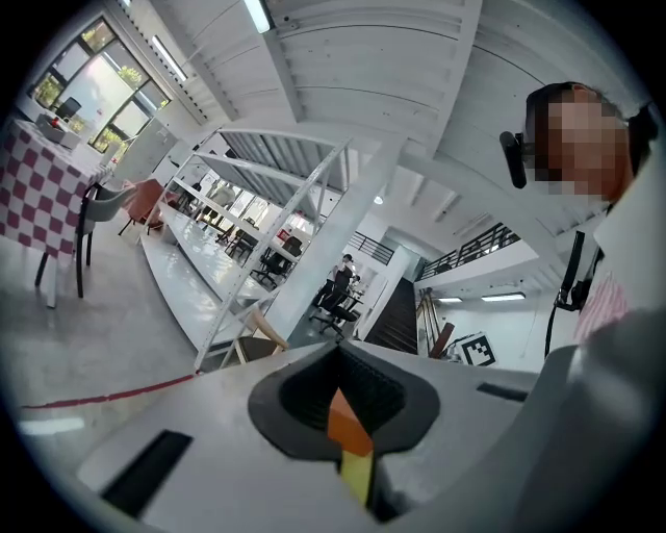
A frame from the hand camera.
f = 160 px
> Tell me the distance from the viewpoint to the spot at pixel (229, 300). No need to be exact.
About 82 centimetres.
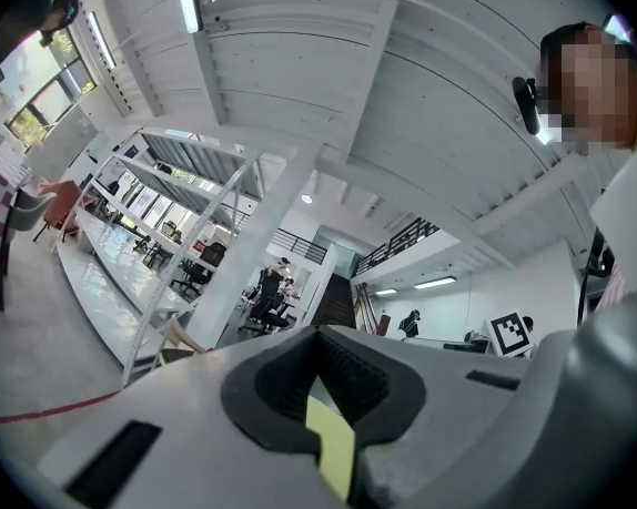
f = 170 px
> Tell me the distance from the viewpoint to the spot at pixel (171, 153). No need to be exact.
About 144 centimetres.
